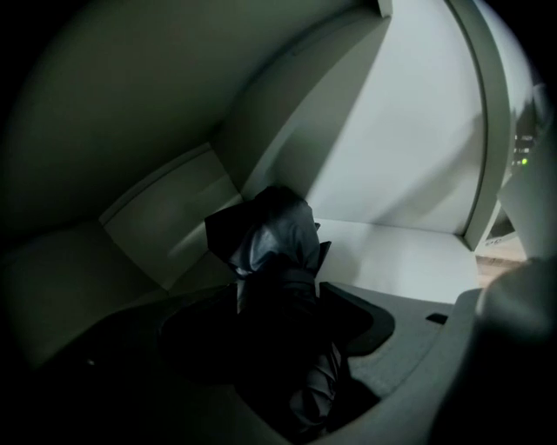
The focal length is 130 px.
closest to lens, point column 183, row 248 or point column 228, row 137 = point column 228, row 137
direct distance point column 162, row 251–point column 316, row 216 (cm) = 32
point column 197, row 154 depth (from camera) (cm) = 25
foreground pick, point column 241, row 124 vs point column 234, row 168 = point column 241, row 124
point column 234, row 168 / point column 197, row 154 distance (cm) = 9
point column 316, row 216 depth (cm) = 21
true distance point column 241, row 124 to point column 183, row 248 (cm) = 27
